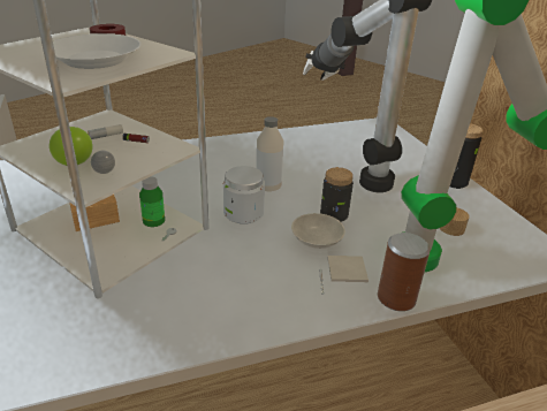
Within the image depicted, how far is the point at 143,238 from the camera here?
95.3 cm

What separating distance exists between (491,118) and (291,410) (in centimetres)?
106.0

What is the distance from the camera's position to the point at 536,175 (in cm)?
130.4

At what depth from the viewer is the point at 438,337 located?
5.842ft

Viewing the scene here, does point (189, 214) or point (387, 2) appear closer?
point (387, 2)

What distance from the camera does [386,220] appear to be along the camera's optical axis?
1053mm

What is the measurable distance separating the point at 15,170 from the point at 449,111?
100.1 cm

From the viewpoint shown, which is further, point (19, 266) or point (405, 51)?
point (405, 51)

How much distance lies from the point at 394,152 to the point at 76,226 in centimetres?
70.6

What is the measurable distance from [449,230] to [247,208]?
421mm

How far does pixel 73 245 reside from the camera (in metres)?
0.93

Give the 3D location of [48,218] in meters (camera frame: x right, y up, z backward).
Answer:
(-0.473, -0.027, -0.997)

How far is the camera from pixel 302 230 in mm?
996

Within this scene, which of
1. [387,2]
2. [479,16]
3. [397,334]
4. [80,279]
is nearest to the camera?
[479,16]

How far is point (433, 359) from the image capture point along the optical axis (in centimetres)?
169.8

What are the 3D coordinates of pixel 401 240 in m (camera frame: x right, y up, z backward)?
(0.207, -0.056, -0.793)

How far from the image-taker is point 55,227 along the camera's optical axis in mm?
972
